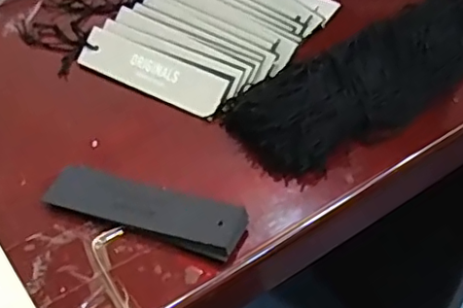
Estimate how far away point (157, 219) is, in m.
0.36
